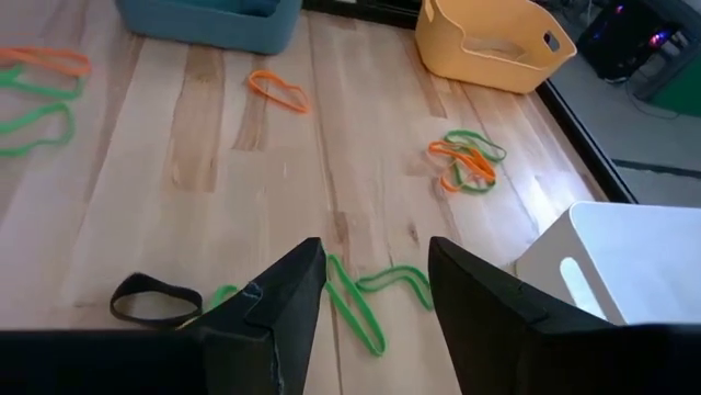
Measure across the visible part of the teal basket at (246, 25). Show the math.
Actual size ≈ 17.5 cm
Edge pixels: (127, 27), (294, 27)
Size in the image = 294 − 127 = 167 px
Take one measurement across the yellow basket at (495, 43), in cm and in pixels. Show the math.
Actual size ≈ 21.2 cm
Edge pixels: (417, 46), (574, 46)
Size in the image = 574 − 417 = 157 px
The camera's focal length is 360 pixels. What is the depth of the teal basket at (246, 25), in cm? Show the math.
Depth = focal length × actual size ÷ size in the image = 360 × 17.5 ÷ 167 = 37.7 cm
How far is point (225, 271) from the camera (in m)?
0.258
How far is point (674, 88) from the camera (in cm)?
253.4
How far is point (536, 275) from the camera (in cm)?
30.0
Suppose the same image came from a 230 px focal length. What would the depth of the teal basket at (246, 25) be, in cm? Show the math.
Depth = focal length × actual size ÷ size in the image = 230 × 17.5 ÷ 167 = 24.1 cm
